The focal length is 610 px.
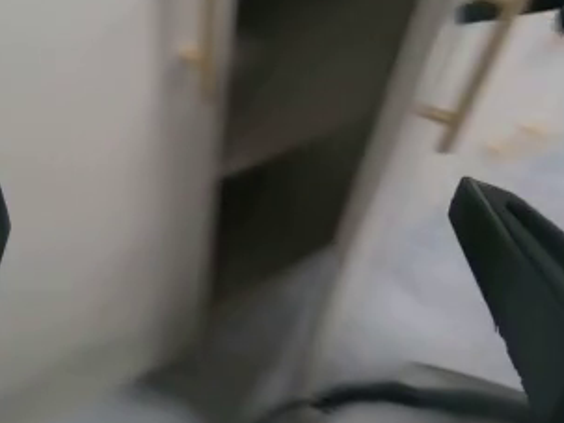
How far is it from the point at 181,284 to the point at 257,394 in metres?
0.273

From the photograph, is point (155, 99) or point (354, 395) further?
point (354, 395)

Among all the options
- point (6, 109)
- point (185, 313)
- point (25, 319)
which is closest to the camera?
point (6, 109)

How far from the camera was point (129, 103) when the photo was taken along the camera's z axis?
0.423 m

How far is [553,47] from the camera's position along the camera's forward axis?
2.840ft

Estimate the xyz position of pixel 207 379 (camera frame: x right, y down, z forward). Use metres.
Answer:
(-0.110, 0.245, 0.872)

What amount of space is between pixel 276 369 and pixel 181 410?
0.157 m

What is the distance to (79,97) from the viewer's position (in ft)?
1.269

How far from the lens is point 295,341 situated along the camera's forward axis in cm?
94.3

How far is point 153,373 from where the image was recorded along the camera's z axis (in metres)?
0.855

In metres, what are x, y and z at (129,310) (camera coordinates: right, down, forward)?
(-0.167, 0.108, 0.642)

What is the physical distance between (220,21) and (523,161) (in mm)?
915

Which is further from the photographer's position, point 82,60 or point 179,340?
point 179,340

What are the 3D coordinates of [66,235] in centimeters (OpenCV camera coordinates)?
(-17.7, 2.0, 47.6)

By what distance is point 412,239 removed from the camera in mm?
1114

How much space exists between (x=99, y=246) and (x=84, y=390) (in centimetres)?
28.8

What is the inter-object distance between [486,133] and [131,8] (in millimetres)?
689

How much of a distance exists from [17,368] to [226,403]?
35.8 cm

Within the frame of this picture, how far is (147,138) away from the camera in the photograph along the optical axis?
0.463 meters

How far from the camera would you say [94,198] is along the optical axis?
0.468 metres

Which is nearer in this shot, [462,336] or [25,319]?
[25,319]

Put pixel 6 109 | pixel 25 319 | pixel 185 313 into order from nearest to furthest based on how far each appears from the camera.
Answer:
pixel 6 109 < pixel 25 319 < pixel 185 313

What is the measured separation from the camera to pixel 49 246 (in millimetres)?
472
